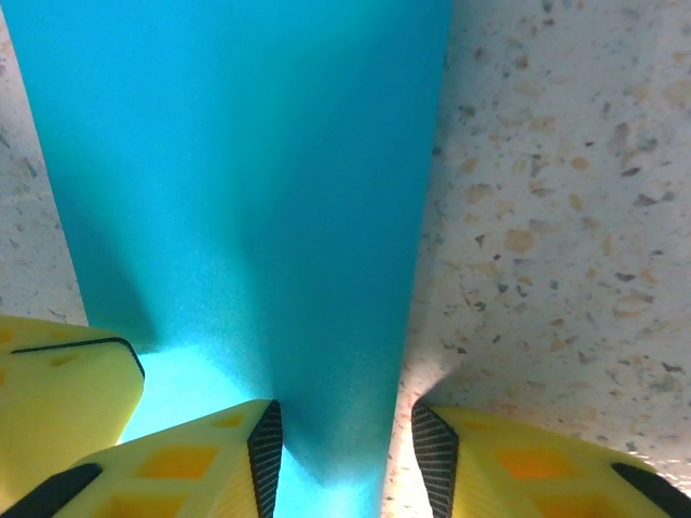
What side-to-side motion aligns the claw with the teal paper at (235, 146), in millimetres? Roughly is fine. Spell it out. Left twenty-two millimetres.
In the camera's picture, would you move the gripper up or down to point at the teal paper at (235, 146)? Up.
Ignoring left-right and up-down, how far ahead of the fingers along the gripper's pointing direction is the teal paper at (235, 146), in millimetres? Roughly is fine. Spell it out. Eleven millimetres.
